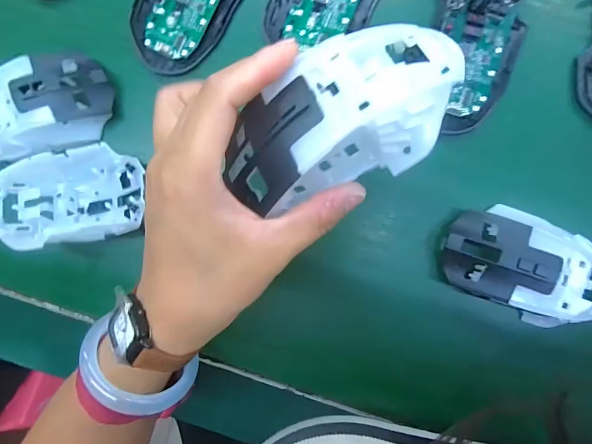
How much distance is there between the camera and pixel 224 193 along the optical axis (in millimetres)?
144

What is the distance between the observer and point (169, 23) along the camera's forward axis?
267mm

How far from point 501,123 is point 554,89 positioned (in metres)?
0.044

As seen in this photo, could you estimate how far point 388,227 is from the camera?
0.312m

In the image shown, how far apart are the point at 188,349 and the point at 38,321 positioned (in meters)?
0.194

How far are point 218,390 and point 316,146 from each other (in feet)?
0.731

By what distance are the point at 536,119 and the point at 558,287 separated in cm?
12.5

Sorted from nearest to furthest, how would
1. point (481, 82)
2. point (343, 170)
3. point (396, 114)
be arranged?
point (396, 114), point (343, 170), point (481, 82)

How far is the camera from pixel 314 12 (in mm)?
265

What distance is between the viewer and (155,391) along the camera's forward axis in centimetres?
19.1

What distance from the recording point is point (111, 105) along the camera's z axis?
0.872 ft

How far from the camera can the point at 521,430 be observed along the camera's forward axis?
0.269m

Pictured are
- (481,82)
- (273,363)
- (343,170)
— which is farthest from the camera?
(273,363)

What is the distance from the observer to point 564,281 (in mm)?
233

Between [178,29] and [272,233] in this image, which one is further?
[178,29]

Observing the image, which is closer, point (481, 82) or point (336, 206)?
point (336, 206)

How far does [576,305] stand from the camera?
0.237 meters

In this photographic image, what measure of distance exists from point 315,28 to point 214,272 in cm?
21.2

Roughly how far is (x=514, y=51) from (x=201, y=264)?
0.271 metres

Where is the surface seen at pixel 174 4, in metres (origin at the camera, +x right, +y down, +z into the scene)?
(-0.096, -0.169, 0.266)

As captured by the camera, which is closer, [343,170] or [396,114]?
[396,114]

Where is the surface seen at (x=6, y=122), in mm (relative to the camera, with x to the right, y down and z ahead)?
(-215, -73, 244)

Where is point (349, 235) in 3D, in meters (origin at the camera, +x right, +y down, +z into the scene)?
(0.047, 0.012, 0.318)
